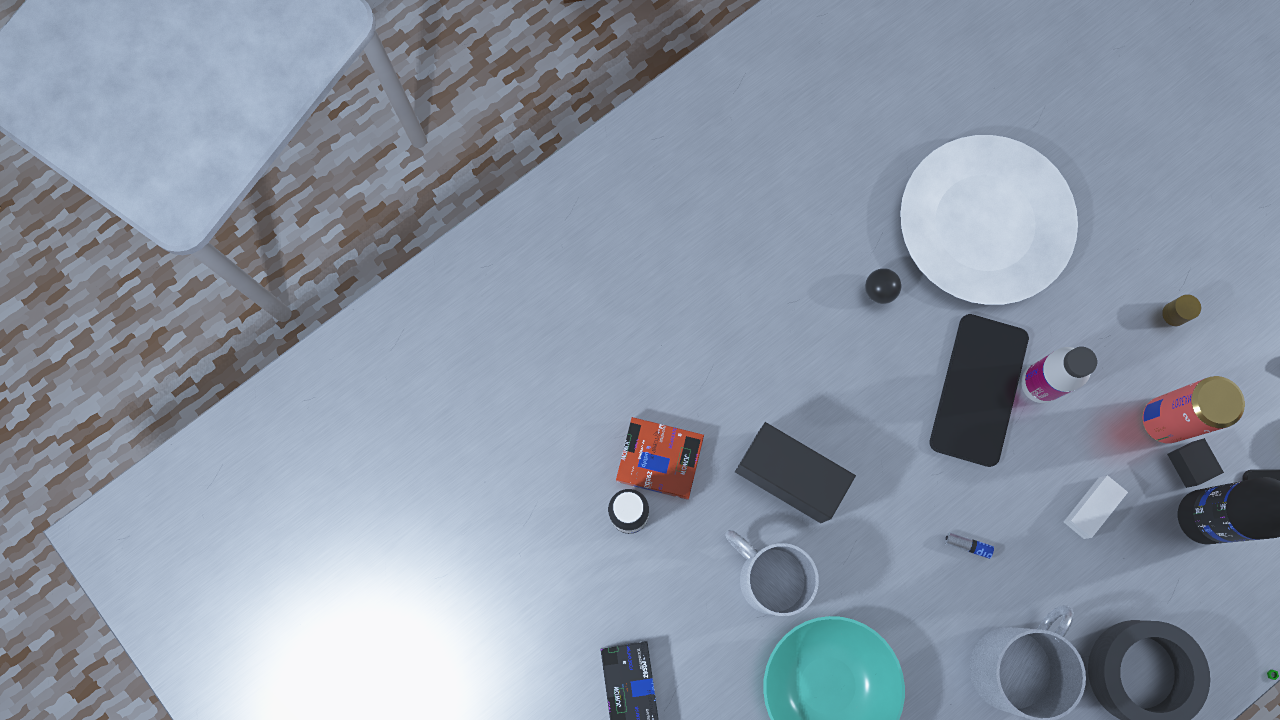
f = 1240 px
Prompt: The block at 1095,507 — depth? Answer in a sentence.
Response: By my estimate, the block at 1095,507 is 1.33 m from the camera.

Prompt: depth from camera for the bottle at 628,511
Answer in a sentence.
Response: The range from the camera to the bottle at 628,511 is 1.25 m.

Prompt: Can you tell how far the mug at 776,577 is from the camera? Answer in a sentence.
Response: Seen from the camera, the mug at 776,577 lies at a depth of 1.34 m.

Prompt: Can you estimate how far the mug at 776,577 is from the bottle at 628,511? Answer in a sentence.
Response: Taking depth into account, the bottle at 628,511 and the mug at 776,577 are 0.20 m apart.

Prompt: How far away from the viewer does the point at 523,275 sit? Answer in a sentence.
Response: From where the picture was taken, the point at 523,275 is about 1.41 m away.

Prompt: How far off is the point at 1027,667 from whoever took this picture? Answer in a sentence.
Response: The point at 1027,667 appears at a camera distance of 1.32 m.

